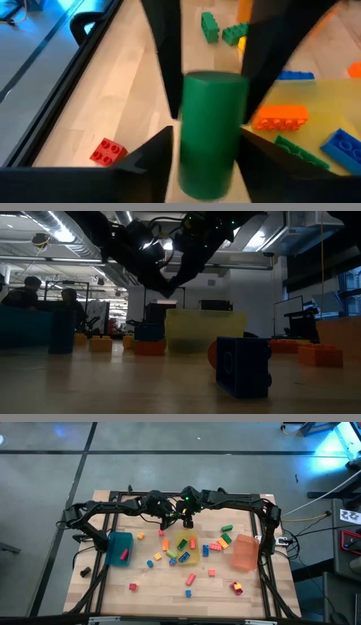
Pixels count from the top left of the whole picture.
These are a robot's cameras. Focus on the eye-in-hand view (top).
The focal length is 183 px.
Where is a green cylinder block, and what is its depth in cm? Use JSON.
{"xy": [211, 132], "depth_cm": 8.1}
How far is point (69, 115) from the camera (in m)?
0.288
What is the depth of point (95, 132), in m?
0.271
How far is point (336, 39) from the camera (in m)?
0.375
